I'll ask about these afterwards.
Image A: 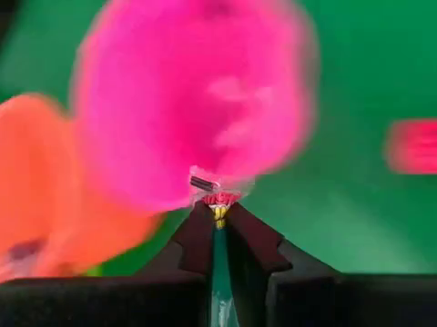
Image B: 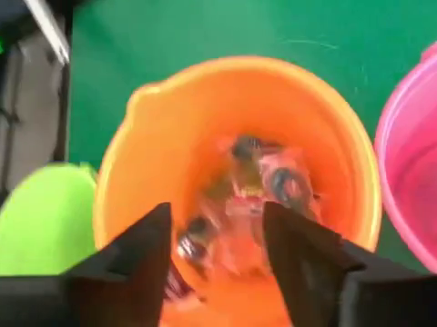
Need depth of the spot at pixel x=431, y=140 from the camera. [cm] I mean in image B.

23.6 centimeters

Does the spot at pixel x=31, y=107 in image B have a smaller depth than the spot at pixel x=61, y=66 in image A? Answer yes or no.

no

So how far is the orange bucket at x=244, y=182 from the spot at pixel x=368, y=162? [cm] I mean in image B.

10.1 centimeters

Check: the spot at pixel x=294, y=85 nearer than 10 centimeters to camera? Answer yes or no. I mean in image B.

no

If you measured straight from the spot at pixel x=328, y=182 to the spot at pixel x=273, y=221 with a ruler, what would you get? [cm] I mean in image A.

5.4 centimeters

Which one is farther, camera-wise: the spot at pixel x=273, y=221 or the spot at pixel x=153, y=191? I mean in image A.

the spot at pixel x=273, y=221

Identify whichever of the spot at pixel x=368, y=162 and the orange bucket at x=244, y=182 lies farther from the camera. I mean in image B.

the orange bucket at x=244, y=182

